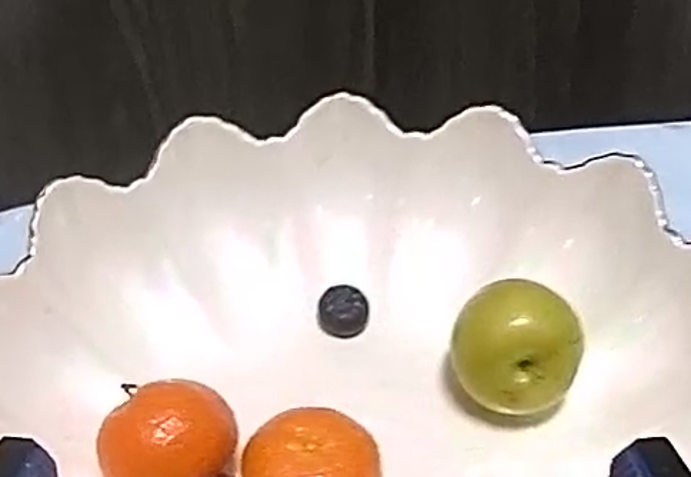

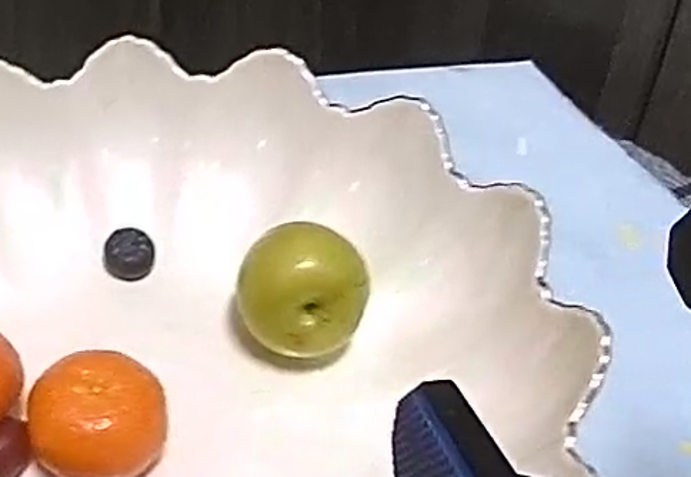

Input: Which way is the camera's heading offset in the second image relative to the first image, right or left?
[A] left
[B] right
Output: B
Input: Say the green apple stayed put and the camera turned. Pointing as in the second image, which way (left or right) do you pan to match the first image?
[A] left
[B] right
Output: A
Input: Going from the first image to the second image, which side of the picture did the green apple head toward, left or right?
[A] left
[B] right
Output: A
